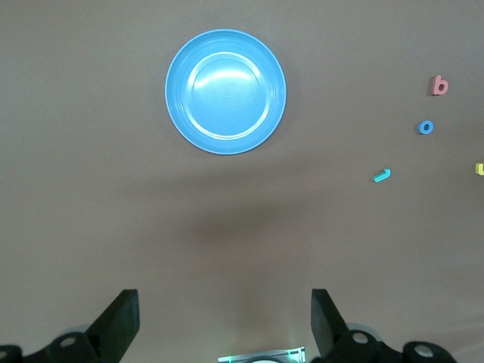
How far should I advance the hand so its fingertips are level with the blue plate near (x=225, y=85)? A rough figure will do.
Around 35 centimetres forward.
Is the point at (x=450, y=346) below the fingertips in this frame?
Yes.
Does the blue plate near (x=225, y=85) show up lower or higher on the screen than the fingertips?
In the image, the blue plate near (x=225, y=85) appears higher than the fingertips.
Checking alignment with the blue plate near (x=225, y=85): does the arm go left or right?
I'd say left.
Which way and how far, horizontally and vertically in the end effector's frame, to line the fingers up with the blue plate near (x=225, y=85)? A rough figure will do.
Go 2 centimetres left and 20 centimetres up.
